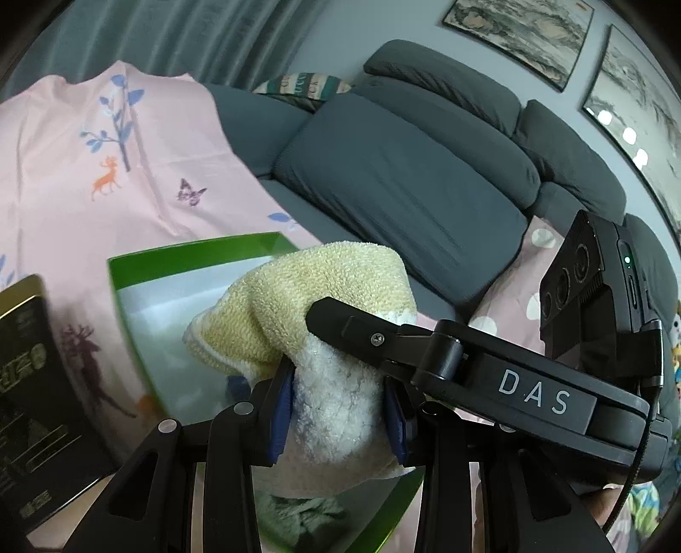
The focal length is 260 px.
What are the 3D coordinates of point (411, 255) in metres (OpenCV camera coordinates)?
(0.168, -0.079, 0.573)

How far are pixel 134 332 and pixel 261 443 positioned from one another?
0.200m

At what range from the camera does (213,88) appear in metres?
0.482

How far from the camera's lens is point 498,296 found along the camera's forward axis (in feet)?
1.614

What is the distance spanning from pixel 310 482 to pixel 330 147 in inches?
26.83

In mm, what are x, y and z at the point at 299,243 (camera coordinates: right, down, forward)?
(-67, -81, 447)

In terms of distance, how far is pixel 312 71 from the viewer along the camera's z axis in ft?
3.020

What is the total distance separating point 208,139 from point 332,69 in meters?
0.880

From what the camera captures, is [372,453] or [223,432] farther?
[372,453]

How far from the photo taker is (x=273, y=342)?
0.108 metres

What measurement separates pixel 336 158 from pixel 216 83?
75.4 cm

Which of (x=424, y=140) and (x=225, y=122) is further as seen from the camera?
(x=424, y=140)

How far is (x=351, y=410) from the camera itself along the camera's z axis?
9.5 centimetres

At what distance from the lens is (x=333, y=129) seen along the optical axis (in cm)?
60.8

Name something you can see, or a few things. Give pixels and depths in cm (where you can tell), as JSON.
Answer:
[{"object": "dark grey sofa", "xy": [404, 179], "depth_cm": 57.1}, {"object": "grey-green cloth", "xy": [302, 515], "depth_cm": 12.4}, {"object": "pink printed cloth", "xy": [85, 162]}]

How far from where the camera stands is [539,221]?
528mm

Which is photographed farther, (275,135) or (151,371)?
(275,135)

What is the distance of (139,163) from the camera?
29.9cm
